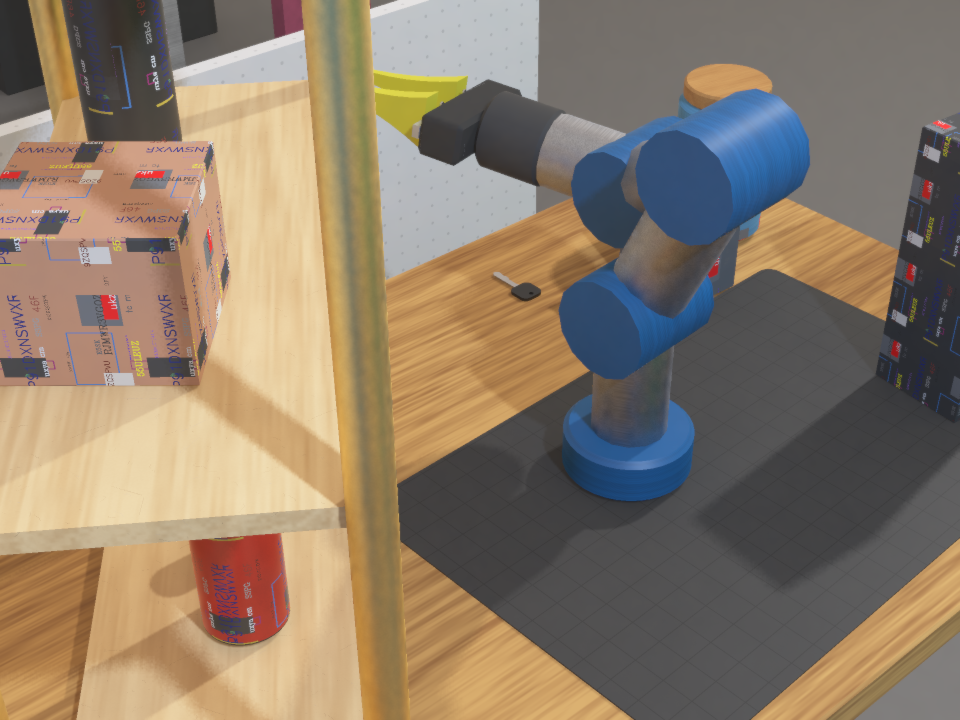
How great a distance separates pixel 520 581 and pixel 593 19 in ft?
10.895

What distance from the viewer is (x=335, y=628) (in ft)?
2.786

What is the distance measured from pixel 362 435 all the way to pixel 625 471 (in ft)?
1.422

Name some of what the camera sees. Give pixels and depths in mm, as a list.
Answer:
- key (520, 289): 1173 mm

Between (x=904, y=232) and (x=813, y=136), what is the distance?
2.489 m

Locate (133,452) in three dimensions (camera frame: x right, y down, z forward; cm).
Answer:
(-14.6, 3.9, 59.1)

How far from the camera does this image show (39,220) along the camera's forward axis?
23.56 inches

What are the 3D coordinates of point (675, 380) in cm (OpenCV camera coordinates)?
(14.9, 1.6, 106.9)

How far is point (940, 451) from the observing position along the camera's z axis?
997 millimetres

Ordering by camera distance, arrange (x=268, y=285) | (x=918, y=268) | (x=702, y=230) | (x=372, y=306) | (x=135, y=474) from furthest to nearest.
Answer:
(x=918, y=268) → (x=702, y=230) → (x=268, y=285) → (x=135, y=474) → (x=372, y=306)

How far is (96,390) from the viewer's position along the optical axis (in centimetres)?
62.7

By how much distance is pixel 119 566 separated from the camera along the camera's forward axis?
89.5 centimetres

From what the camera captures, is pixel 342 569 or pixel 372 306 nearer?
pixel 372 306

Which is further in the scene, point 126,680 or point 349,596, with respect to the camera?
point 349,596

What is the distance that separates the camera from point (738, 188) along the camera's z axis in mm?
769

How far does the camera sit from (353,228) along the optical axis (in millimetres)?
477

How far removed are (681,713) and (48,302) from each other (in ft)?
1.405

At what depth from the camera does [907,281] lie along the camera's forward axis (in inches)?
39.84
